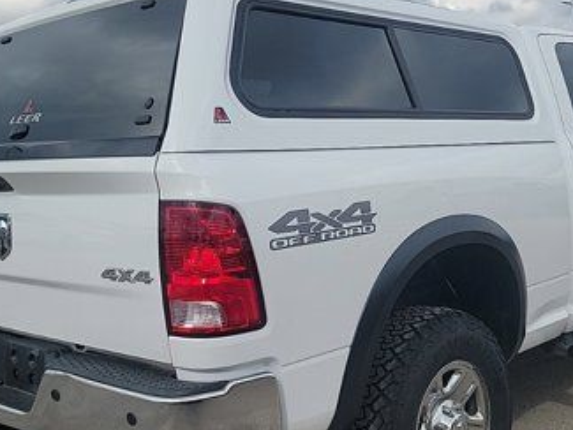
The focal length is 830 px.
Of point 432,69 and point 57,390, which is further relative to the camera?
point 432,69

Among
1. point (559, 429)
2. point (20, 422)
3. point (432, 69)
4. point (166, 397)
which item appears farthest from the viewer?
point (559, 429)

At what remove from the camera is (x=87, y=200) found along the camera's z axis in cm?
256

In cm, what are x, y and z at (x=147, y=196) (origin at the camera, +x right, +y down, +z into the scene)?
(-39, -5, 238)

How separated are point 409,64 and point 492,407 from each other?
137 cm

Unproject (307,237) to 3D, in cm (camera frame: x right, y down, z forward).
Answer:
(6, 7, 248)

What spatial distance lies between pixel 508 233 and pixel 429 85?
68 cm

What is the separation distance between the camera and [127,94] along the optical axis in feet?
8.74

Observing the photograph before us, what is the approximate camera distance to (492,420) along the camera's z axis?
3.13m

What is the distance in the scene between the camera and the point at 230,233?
2.31 m

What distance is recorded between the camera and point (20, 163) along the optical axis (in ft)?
9.16

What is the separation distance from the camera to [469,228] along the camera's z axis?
3.08 meters

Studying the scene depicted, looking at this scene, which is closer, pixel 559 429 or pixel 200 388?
pixel 200 388

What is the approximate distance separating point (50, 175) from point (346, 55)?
1.11 m

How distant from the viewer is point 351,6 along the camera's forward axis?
3.07 m

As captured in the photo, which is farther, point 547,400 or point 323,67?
point 547,400

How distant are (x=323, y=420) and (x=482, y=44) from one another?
6.35 feet

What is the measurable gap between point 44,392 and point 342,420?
94cm

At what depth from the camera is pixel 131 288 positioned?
2.45 meters

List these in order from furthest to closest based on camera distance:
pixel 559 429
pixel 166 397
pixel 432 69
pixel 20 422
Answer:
1. pixel 559 429
2. pixel 432 69
3. pixel 20 422
4. pixel 166 397

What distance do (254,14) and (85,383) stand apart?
1.27 m

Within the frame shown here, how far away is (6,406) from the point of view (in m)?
2.86

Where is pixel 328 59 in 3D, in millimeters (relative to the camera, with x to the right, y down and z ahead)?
(150, -549, 2908)
